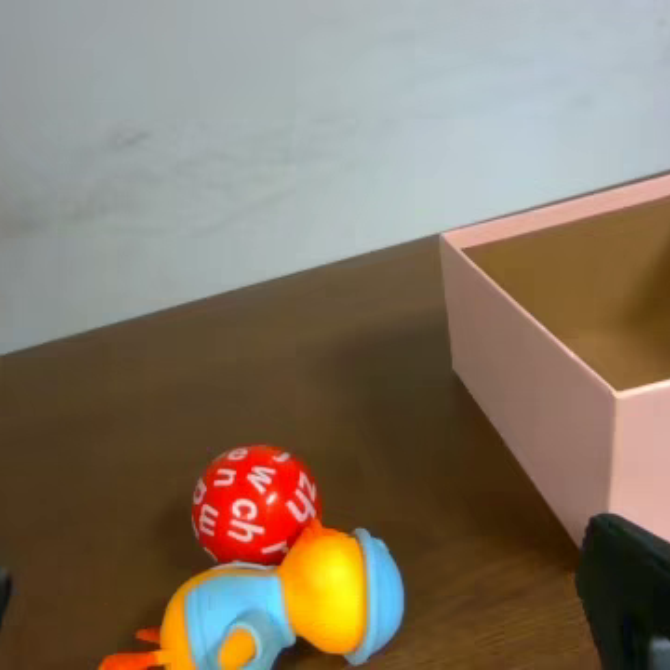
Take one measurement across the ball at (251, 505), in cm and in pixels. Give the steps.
Physical size ≈ 6.3 cm
Edge pixels: (192, 505), (319, 505)
Size in pixels = 319 − 192 = 127 px
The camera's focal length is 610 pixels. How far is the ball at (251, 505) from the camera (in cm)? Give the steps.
Distance = focal length × physical size / size in pixels = 610 × 6.3 / 127 = 30.3 cm
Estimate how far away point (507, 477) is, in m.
0.333
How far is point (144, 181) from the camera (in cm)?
57.9
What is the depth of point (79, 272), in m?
0.608
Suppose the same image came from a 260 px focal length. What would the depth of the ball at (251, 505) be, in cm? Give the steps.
Distance = focal length × physical size / size in pixels = 260 × 6.3 / 127 = 12.9 cm
